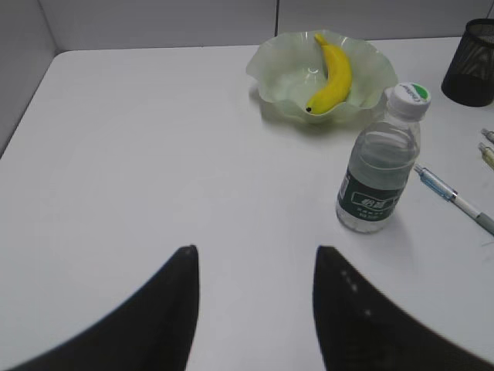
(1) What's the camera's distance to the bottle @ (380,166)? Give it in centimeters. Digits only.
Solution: 35
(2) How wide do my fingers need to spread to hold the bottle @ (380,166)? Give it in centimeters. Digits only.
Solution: 6
